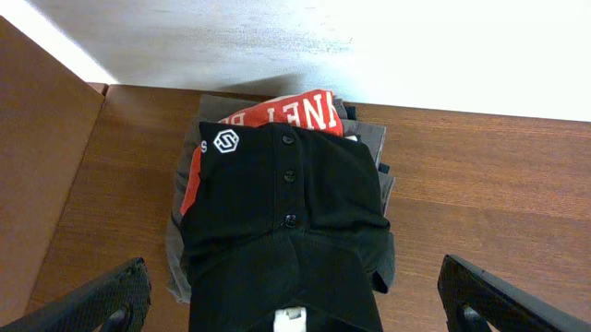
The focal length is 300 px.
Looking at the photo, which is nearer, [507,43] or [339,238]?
[339,238]

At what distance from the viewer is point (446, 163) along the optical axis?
0.44 metres

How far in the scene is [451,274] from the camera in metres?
0.09

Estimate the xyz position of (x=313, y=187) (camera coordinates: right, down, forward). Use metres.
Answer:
(0.016, 0.020, 0.289)

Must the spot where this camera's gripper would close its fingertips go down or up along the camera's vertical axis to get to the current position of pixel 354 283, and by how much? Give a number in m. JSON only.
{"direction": "down", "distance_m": 0.070}

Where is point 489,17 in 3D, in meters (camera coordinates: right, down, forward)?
(0.192, -0.148, 0.294)

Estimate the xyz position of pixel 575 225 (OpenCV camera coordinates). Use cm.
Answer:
(37.5, 7.9, 39.8)

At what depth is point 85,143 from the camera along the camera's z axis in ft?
1.61

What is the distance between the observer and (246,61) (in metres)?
0.41

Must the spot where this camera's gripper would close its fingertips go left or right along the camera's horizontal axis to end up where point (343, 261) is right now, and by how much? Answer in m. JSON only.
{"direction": "right", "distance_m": 0.043}

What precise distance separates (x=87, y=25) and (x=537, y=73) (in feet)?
1.86

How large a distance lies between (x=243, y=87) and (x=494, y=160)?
39.4 centimetres

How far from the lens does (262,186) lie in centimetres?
27.8

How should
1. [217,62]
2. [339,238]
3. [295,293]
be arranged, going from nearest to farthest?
[295,293] < [339,238] < [217,62]

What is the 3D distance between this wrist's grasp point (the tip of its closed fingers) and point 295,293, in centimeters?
17.9

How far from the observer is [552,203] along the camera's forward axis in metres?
0.41

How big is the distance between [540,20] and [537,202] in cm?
24.6

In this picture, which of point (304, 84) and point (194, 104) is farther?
point (194, 104)

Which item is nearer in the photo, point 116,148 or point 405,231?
point 405,231

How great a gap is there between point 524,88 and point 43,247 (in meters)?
0.71

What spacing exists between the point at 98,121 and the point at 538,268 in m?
0.70

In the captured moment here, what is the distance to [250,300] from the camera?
24.2 cm

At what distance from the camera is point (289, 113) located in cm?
34.7

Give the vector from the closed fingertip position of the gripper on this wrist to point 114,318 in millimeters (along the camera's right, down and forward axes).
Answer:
(-49, 8, -13)

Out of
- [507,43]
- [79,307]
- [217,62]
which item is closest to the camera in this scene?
[79,307]

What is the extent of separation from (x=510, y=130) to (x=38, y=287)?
728mm

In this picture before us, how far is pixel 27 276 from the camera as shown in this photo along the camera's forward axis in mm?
418
